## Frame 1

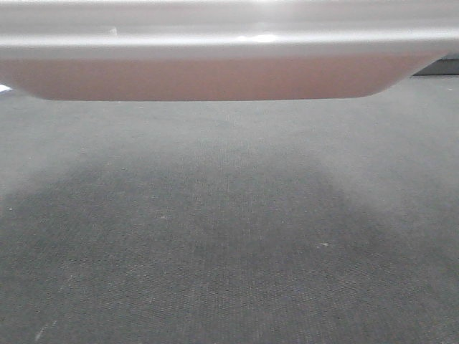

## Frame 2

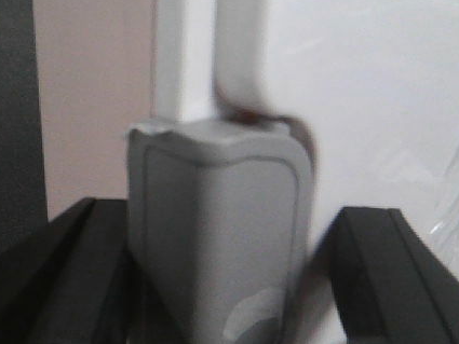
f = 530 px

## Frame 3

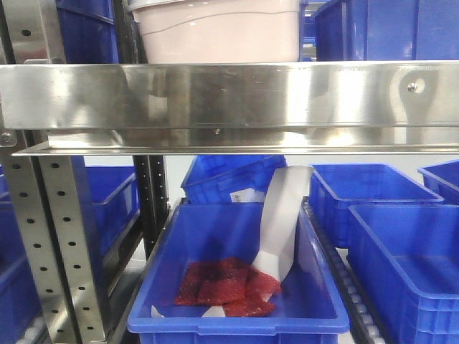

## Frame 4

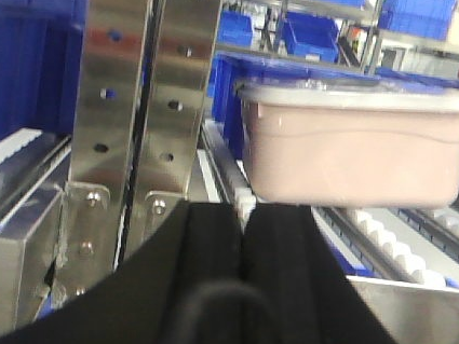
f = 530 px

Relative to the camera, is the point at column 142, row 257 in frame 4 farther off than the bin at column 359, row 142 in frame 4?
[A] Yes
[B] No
B
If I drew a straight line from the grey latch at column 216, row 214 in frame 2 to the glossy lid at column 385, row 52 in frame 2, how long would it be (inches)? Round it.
2 inches
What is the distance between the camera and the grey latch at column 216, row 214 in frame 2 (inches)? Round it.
3 inches
